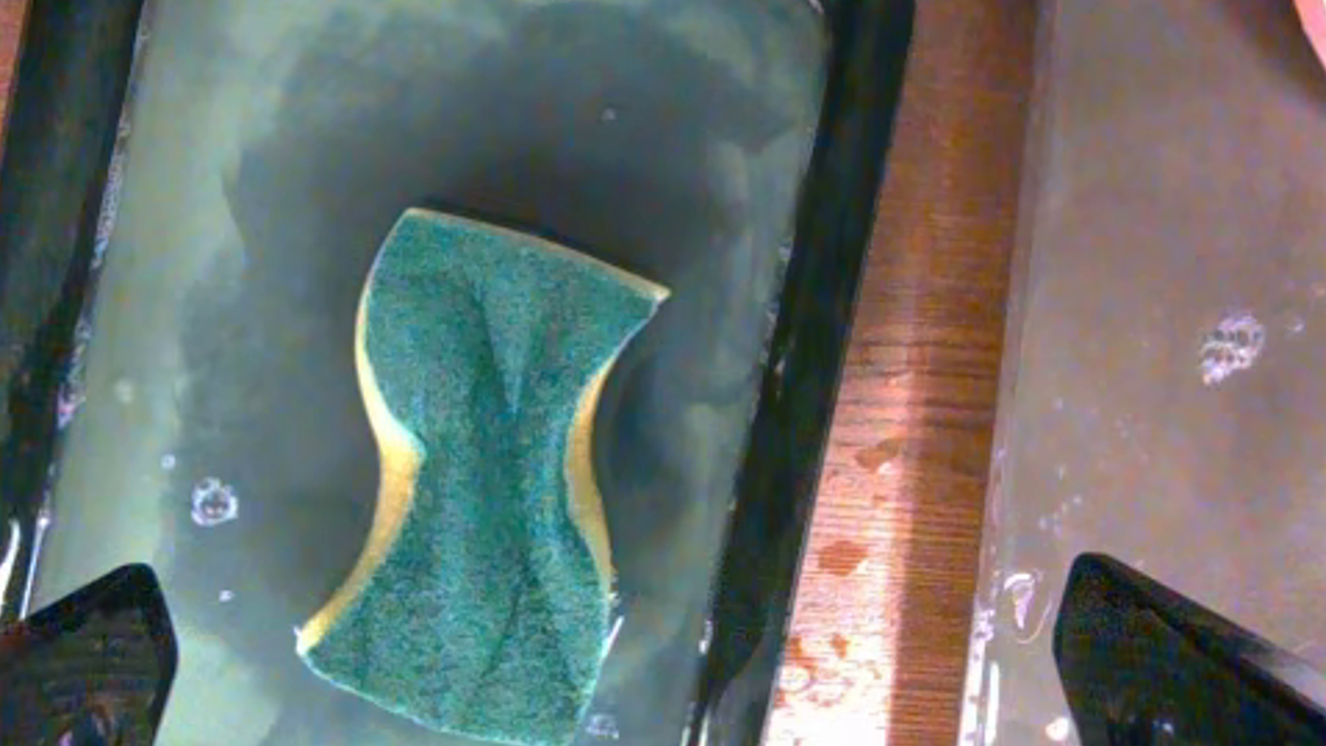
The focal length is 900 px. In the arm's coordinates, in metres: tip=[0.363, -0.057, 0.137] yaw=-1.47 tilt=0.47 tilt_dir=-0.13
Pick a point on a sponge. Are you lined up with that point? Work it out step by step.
Sponge: at (456, 633)
Spot straight below the gripper: (560, 440)
Offset right in the picture ≈ -0.024 m
Offset up in the picture ≈ -0.044 m
Picture right, in the arm's axes = (cos(yaw), sin(yaw)) = (cos(-1.47), sin(-1.47)) = (0.101, -0.995)
Picture up, in the arm's axes = (-sin(yaw), cos(yaw)) = (0.995, 0.101)
Move = offset right × picture right + offset up × picture up = -0.024 × (0.101, -0.995) + (-0.044) × (0.995, 0.101) = (-0.046, 0.019) m
Goal = tip + move = (0.363, -0.057) + (-0.046, 0.019) = (0.317, -0.038) m
Length of the move = √((-0.046)² + 0.019²) = 0.050 m
Lined up (within 0.02 m)? 0.050 ≥ 0.02, so no
